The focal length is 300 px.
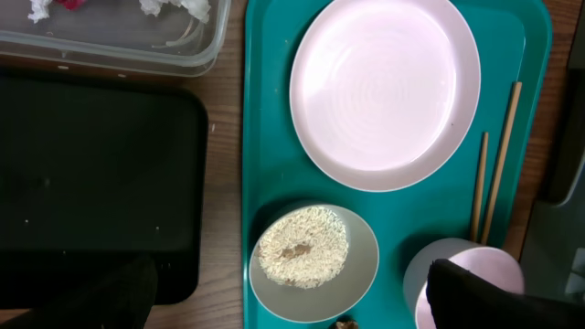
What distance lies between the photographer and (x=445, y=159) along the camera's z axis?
0.971 feet

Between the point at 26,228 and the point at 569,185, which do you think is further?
the point at 569,185

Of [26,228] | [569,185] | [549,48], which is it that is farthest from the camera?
[569,185]

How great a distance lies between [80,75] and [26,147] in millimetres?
75

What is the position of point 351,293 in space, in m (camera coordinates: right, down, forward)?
(0.057, 0.125, 0.289)

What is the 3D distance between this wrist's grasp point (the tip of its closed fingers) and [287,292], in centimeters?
22.3

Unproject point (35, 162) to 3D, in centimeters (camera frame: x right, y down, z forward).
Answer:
(-21.4, -0.3, 24.4)

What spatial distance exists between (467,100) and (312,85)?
0.16 m

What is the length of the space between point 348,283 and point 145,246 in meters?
0.20

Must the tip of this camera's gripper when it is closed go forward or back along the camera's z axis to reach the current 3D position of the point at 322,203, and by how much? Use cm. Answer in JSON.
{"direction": "forward", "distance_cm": 17.0}

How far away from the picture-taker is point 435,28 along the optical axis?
0.895 ft

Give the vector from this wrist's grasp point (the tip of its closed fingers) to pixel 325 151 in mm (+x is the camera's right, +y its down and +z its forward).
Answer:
(32, -47, 188)

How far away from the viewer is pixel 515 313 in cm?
6.1

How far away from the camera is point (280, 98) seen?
270 millimetres

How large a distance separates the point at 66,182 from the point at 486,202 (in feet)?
1.42

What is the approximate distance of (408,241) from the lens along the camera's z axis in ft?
1.11

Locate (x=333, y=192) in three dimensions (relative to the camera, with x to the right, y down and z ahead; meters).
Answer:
(0.040, 0.027, 0.303)

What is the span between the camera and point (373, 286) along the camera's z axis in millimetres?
343

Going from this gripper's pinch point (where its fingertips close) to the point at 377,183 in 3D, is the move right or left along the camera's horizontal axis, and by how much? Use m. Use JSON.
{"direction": "right", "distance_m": 0.084}

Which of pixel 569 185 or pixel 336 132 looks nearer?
pixel 336 132

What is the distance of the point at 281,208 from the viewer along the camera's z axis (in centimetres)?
29.3

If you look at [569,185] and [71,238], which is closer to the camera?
[71,238]

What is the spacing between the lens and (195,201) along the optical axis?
27.8cm

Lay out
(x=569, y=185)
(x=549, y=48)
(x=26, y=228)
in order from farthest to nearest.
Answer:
1. (x=569, y=185)
2. (x=549, y=48)
3. (x=26, y=228)

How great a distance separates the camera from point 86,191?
257mm

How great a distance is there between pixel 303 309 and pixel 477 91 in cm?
27.0

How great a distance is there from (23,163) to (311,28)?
10.29 inches
